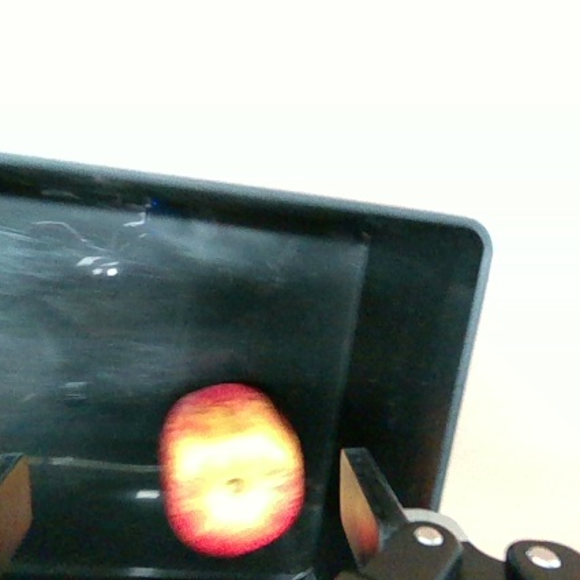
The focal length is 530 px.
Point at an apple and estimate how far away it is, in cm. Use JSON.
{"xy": [234, 471], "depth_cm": 23.5}
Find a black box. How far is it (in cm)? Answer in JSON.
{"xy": [423, 366], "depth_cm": 22.8}
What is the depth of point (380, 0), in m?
0.28
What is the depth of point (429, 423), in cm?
21.9
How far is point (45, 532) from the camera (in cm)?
29.6
